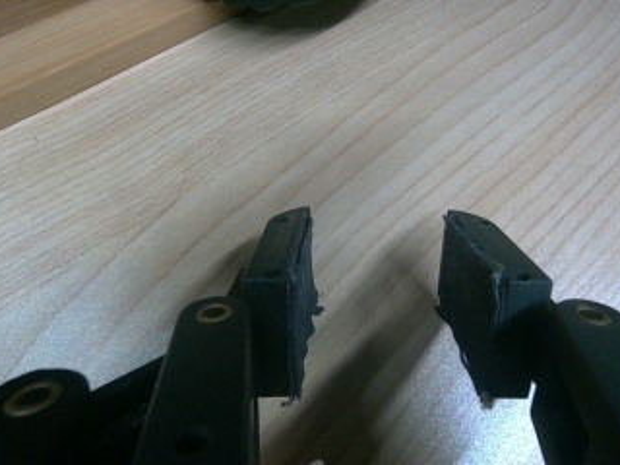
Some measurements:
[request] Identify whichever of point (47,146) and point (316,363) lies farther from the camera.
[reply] point (47,146)
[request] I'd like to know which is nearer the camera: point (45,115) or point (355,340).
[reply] point (355,340)
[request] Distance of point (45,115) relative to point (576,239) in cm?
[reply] 16.2 cm
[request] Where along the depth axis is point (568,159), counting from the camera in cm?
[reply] 12.8 cm
